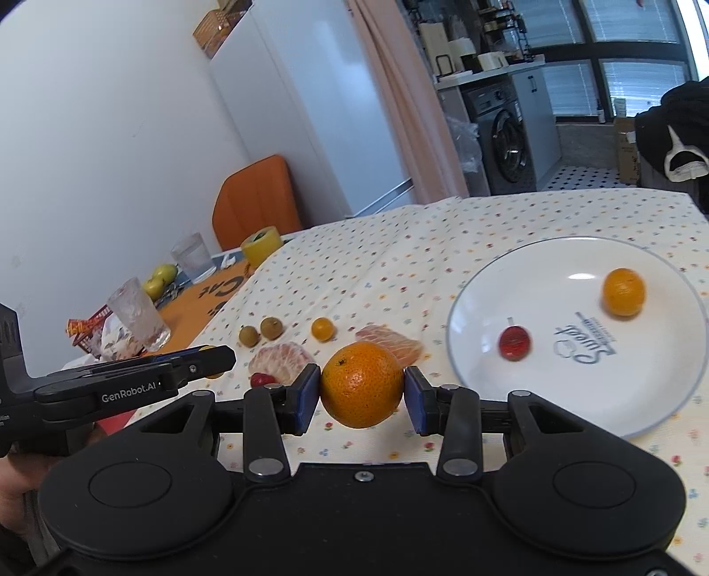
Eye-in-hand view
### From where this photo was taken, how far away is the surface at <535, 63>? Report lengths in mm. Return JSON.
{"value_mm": 1690}

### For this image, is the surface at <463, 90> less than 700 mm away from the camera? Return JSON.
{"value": false}

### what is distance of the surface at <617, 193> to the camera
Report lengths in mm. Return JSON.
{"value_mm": 357}

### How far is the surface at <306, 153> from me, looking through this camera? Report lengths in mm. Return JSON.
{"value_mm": 1029}

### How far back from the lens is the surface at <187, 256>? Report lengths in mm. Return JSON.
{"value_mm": 673}

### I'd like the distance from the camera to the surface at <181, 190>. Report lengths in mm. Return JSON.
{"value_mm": 1173}

